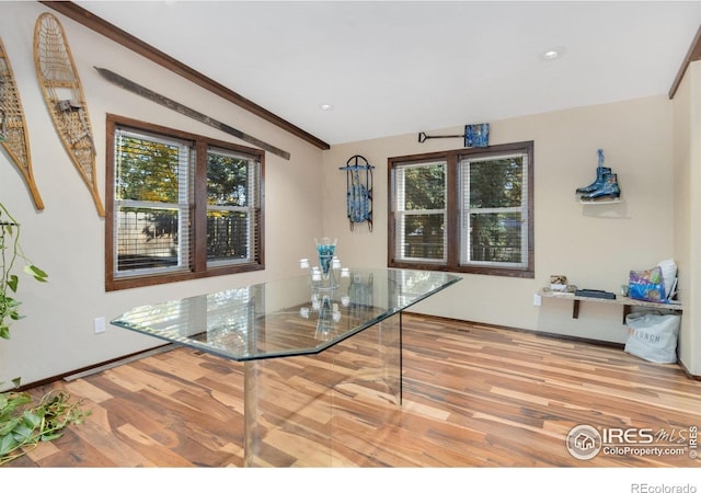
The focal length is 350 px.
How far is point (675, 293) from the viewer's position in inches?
116

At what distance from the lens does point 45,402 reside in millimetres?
2266

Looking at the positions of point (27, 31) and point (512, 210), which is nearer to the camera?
point (27, 31)

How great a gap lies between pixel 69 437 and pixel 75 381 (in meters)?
0.84

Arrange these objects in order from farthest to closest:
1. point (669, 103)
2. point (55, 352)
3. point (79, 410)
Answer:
1. point (669, 103)
2. point (55, 352)
3. point (79, 410)

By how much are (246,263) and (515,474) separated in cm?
333

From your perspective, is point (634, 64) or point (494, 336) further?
point (494, 336)

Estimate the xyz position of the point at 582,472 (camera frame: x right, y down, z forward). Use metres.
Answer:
(1.03, 1.00, 1.57)

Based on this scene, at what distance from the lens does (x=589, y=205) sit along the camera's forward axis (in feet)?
11.1

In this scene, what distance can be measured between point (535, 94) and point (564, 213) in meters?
1.18

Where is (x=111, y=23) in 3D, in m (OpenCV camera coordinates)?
(-1.86, -1.73, 2.74)

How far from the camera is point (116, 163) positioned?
2965 millimetres

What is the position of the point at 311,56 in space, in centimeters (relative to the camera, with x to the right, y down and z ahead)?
(-33, -160, 297)

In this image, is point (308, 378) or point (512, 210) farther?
point (512, 210)

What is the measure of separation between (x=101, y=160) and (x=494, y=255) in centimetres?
388

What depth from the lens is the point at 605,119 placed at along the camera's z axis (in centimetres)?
332

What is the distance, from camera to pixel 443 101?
3.60 meters

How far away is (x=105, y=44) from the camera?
284 centimetres

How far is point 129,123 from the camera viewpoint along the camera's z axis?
297 cm

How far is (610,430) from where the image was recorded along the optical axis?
6.53 feet

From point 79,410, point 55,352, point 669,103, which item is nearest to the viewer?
point 79,410

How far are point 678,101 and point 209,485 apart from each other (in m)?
4.17

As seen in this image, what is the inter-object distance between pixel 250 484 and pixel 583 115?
3994 mm
